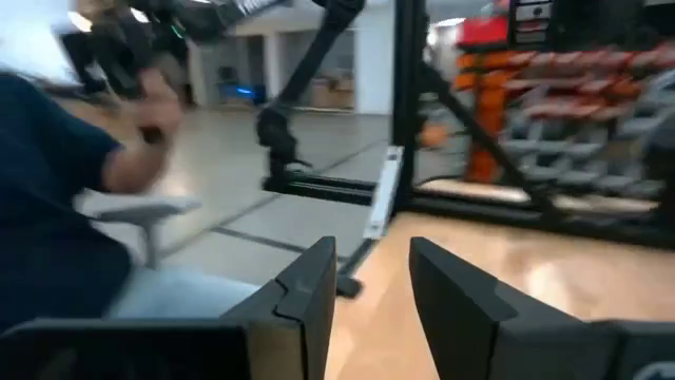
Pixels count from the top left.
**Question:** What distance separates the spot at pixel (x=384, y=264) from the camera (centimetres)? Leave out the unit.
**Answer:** 40.8

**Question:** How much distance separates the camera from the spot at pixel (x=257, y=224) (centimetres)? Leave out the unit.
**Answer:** 247.4

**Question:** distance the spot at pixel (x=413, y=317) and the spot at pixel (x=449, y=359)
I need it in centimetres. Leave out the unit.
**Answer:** 26.2

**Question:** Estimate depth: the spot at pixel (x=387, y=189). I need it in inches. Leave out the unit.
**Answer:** 19.7

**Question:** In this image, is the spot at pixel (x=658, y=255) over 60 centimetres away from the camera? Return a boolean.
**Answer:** False

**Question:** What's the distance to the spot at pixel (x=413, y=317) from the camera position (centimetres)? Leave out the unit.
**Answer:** 32.0

